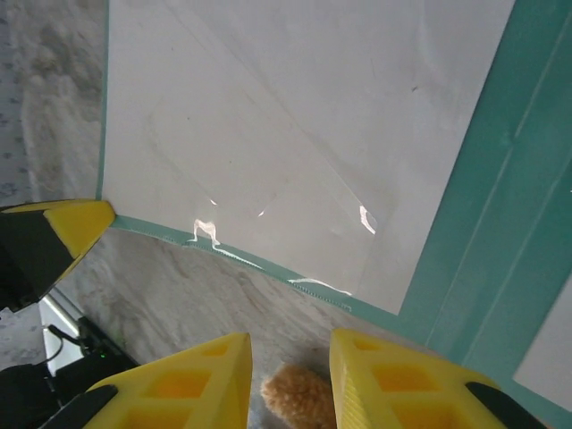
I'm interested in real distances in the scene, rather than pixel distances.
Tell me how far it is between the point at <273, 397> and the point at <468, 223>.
~164 mm

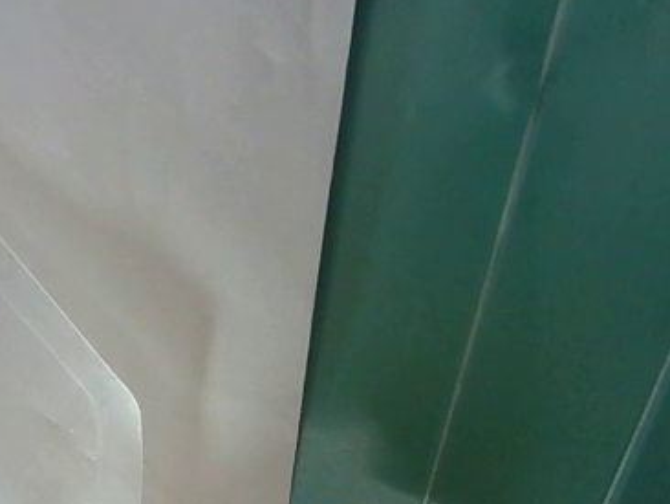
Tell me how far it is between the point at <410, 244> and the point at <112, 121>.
~45 mm

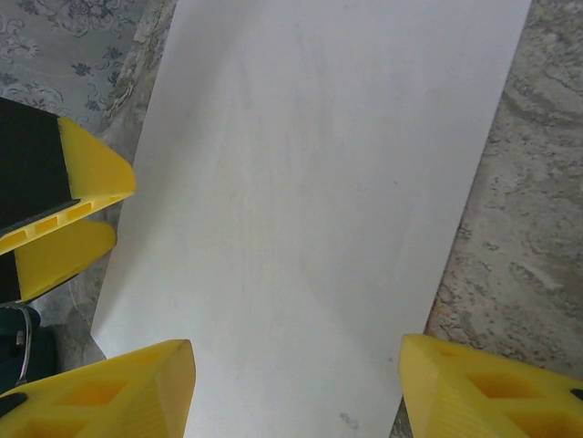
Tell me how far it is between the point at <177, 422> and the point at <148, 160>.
~179 mm

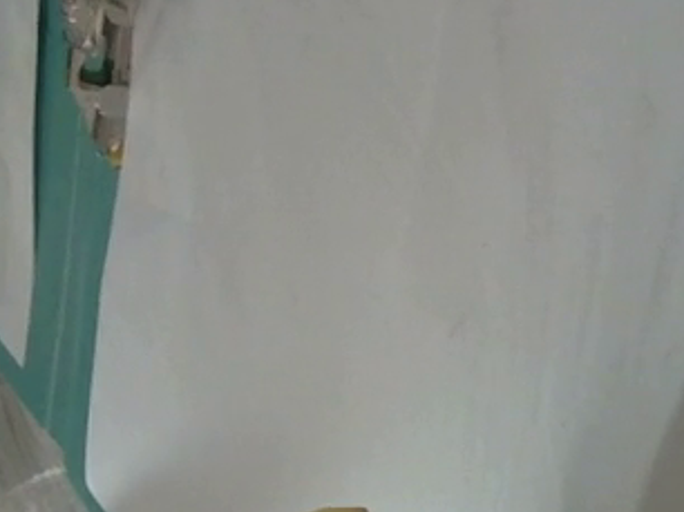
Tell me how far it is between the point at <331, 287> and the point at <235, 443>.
~58 mm

